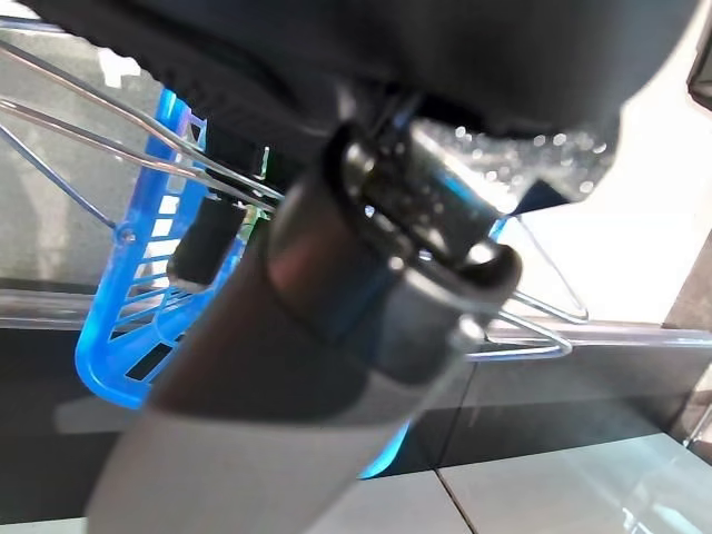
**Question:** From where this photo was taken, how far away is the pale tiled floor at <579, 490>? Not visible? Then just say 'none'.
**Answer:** 0.715 m

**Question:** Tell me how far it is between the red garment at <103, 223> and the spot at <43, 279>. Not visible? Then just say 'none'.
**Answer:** none

